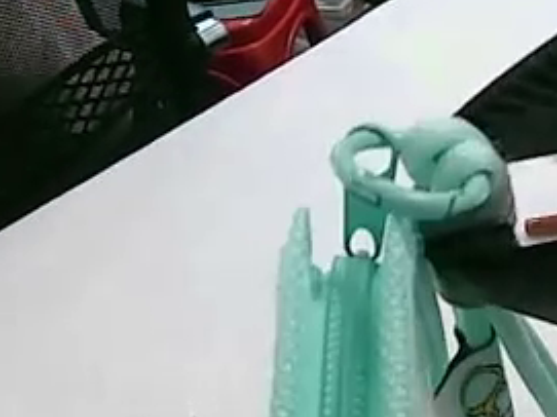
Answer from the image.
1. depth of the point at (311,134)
58.8 cm
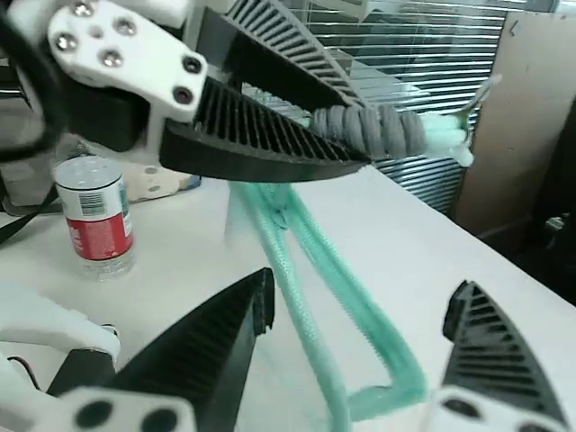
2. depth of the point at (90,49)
10.0 cm
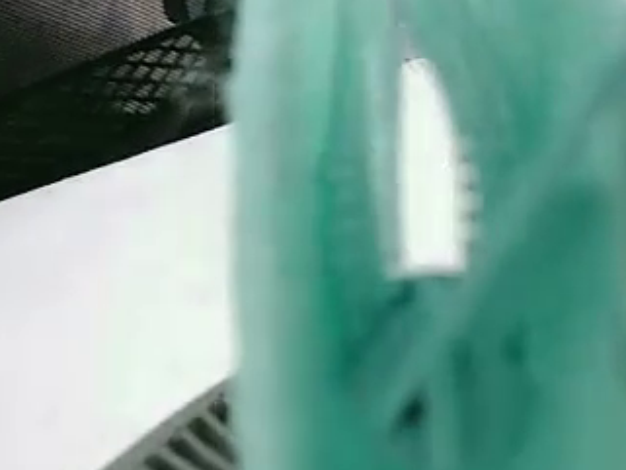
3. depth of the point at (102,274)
43.3 cm
